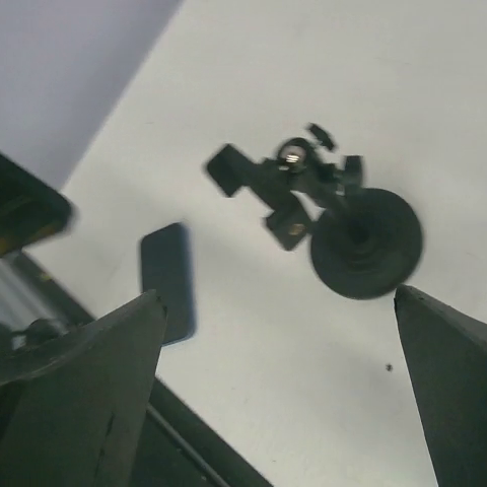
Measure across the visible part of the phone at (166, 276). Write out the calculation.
Real size ≈ 14.3 cm
Edges: (163, 228), (171, 342)
Size in pixels = √((171 − 163)² + (342 − 228)²) = 114 px
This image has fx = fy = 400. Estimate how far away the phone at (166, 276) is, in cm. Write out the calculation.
Depth = focal length × real size ÷ size in pixels = 400 × 14.3 ÷ 114 = 50.2 cm
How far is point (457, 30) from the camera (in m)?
0.427
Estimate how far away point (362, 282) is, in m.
0.369
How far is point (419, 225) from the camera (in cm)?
37.2
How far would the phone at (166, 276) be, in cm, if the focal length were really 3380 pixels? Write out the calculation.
Depth = focal length × real size ÷ size in pixels = 3380 × 14.3 ÷ 114 = 424.0 cm
